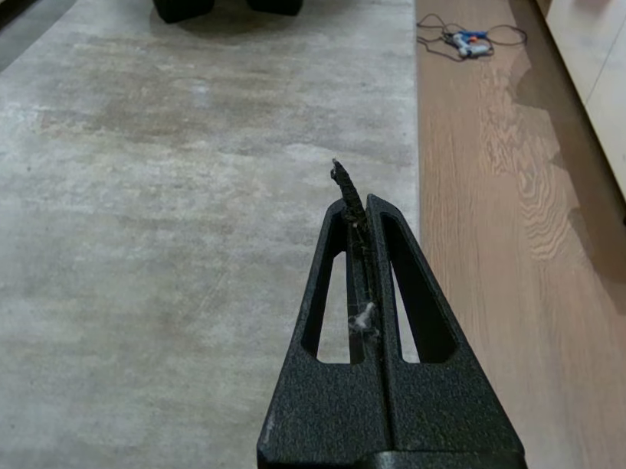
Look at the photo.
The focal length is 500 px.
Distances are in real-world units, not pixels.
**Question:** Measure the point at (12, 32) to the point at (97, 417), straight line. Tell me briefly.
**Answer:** About 1.67 m.

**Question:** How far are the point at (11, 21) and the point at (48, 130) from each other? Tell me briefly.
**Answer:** Around 0.83 m, point to point.

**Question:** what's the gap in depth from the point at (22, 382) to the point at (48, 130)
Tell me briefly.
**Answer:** 0.54 m behind.

